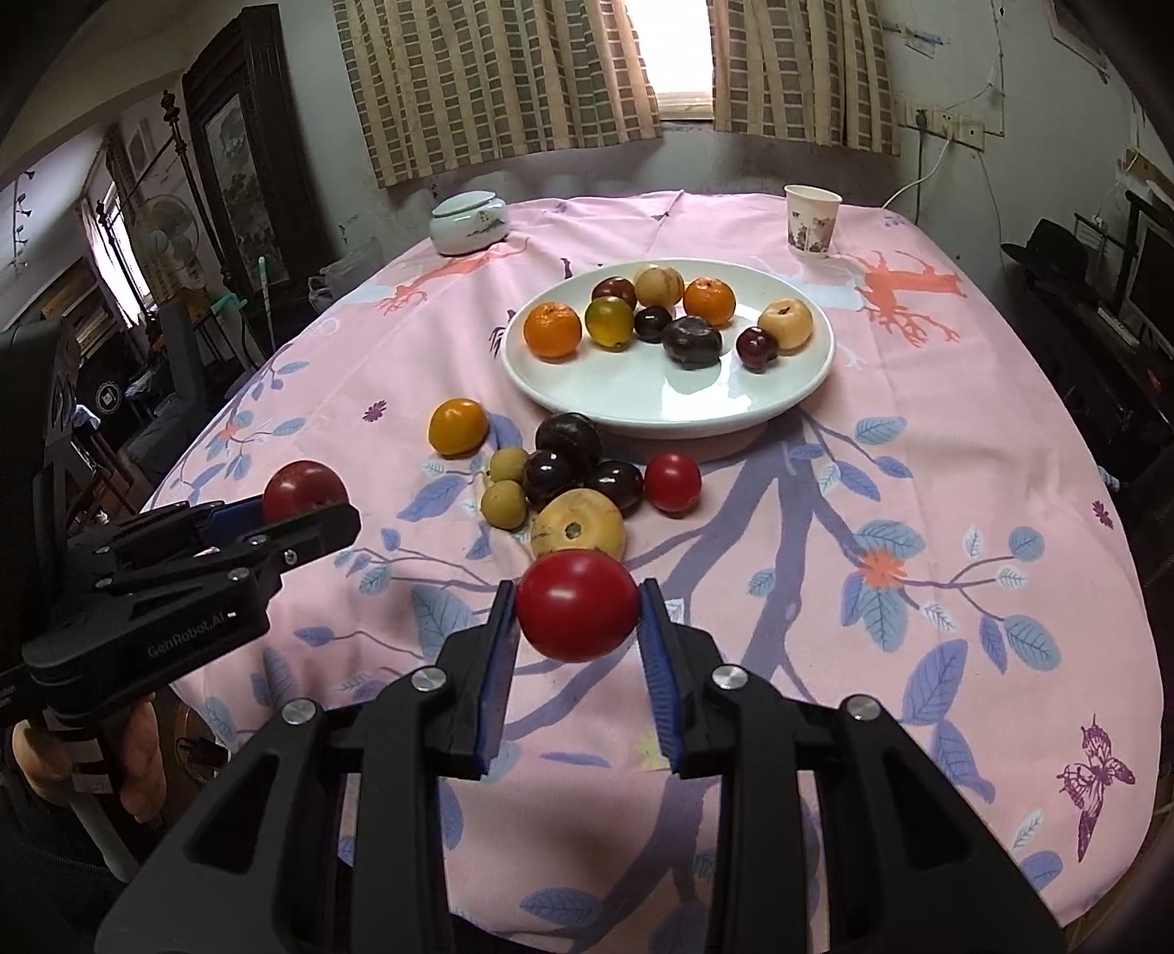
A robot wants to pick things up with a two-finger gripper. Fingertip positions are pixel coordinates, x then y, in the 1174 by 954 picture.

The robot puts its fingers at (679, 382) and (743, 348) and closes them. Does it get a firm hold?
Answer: No

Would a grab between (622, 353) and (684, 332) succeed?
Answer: No

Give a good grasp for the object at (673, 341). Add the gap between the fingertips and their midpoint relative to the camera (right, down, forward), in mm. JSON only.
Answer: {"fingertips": [[659, 369], [723, 337]], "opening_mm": 67, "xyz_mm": [84, -96, 325]}

